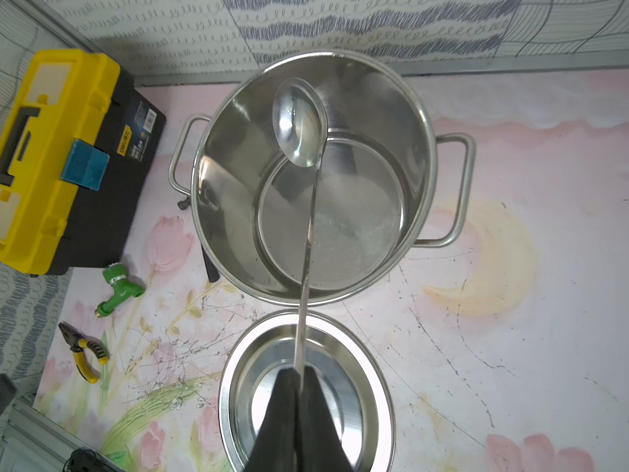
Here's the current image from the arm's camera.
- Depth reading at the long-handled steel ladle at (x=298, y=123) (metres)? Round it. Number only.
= 0.23
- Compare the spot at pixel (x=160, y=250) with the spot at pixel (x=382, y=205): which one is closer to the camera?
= spot at pixel (x=382, y=205)
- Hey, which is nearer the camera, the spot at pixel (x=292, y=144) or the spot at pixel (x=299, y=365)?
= spot at pixel (x=299, y=365)
